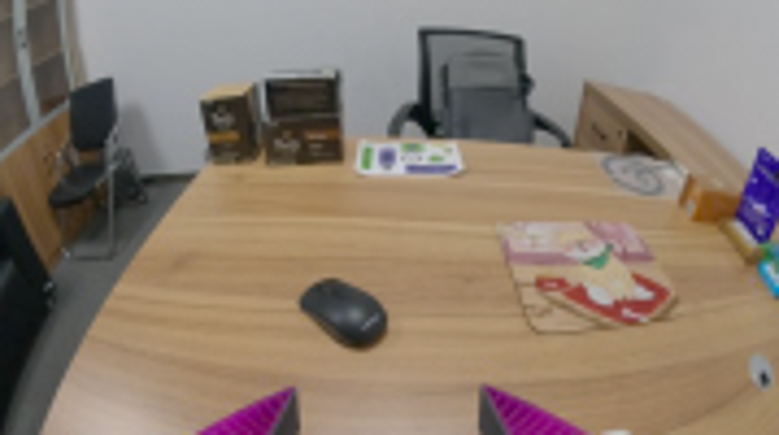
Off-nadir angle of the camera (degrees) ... 54
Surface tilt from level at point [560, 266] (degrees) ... 1
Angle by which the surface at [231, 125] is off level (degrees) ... 90
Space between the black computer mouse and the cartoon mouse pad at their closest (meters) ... 0.164
